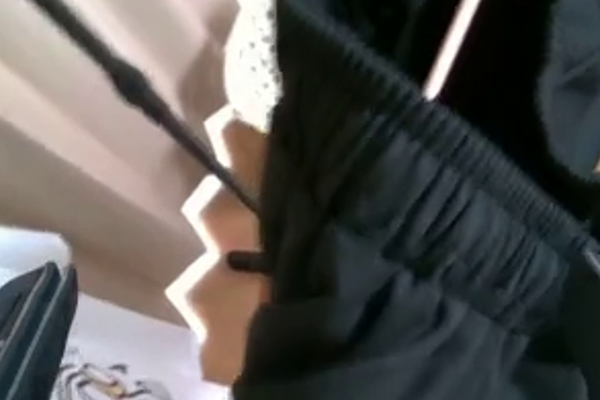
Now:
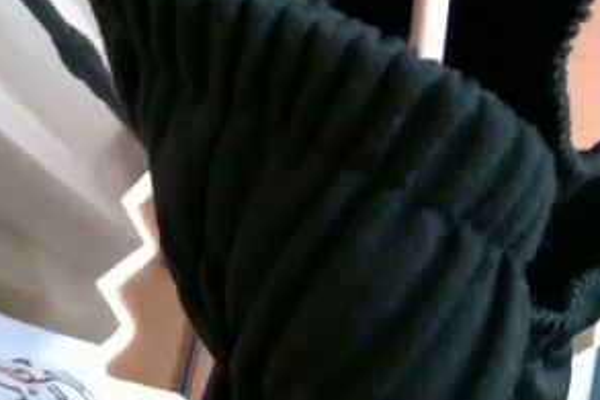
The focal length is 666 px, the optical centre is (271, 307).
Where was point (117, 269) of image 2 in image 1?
[184, 276]
